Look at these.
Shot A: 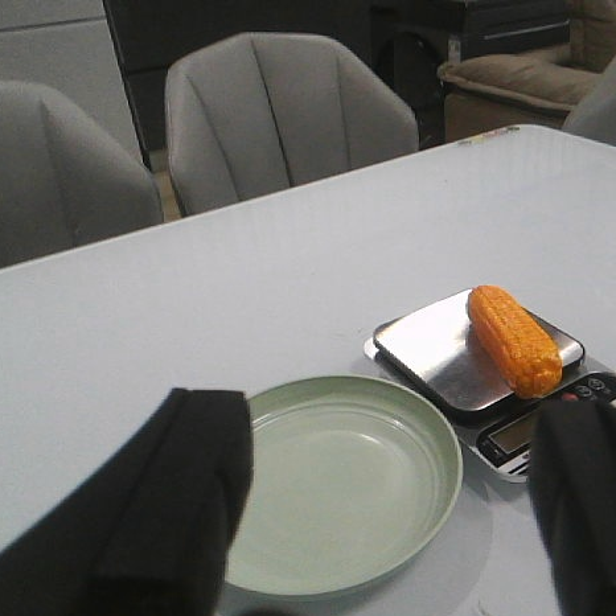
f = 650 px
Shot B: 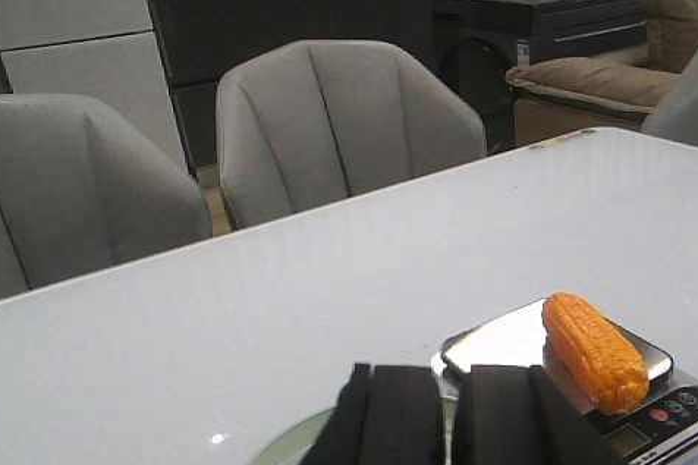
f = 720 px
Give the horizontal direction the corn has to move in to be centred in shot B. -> left
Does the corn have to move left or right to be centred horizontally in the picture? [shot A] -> left
